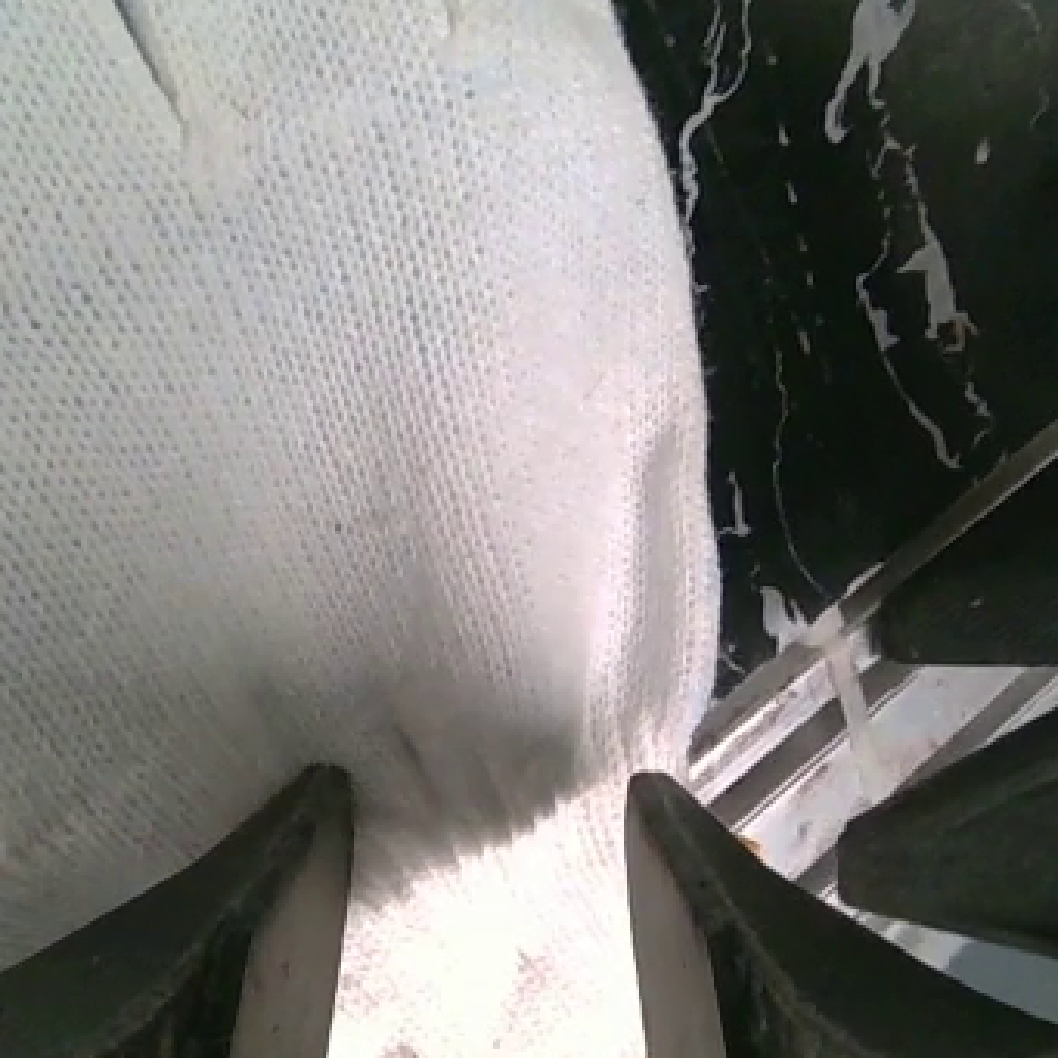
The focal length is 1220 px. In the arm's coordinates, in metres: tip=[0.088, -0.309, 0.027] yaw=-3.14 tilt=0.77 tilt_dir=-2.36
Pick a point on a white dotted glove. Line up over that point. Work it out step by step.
White dotted glove: pixel (113, 330)
Where the gripper would land: (485, 796)
Gap right in the picture ≈ -0.038 m
Gap up in the picture ≈ 0.058 m
Picture right, in the arm's axes = (cos(yaw), sin(yaw)) = (cos(-3.14), sin(-3.14)) = (-1.000, -0.002)
Picture up, in the arm's axes = (-sin(yaw), cos(yaw)) = (0.002, -1.000)
Move = gap right · picture right + gap up · picture up = -0.038 · (-1.000, -0.002) + 0.058 · (0.002, -1.000) = (0.038, -0.058) m
Target = tip + move = (0.088, -0.309) + (0.038, -0.058) = (0.126, -0.367) m
Length of the move = √(0.038² + (-0.058)²) = 0.069 m
Lined up already (within 0.02 m)? 0.069 ≥ 0.02, so no
